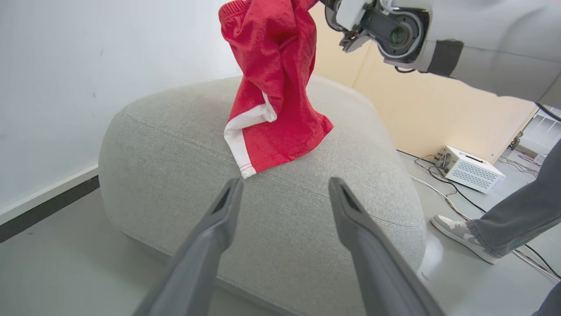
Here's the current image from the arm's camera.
The surface at (60,195) and the garment @ (272,88): which is further from the camera? -> The surface at (60,195).
Does the seat @ (175,145) or the white box @ (469,169) sit farther from the camera? -> The white box.
So is the surface at (256,225) further from the camera than 20 inches, would you say? Reply YES or NO. -> NO.
Can you tell me whether the surface at (407,106) or the surface at (481,237) is closer to the camera? -> The surface at (481,237).
Is the surface at (272,128) farther from the camera than the surface at (42,174), or is it the other way around? -> The surface at (42,174).
